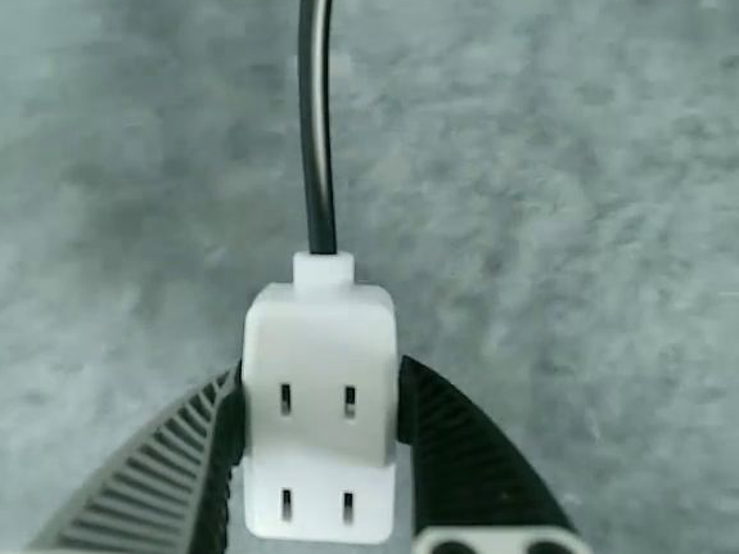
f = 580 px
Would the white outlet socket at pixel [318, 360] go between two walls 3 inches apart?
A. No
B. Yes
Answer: B
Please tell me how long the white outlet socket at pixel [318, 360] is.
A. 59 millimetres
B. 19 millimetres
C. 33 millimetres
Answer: A
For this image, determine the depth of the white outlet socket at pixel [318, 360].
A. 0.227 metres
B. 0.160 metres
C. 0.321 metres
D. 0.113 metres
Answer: D
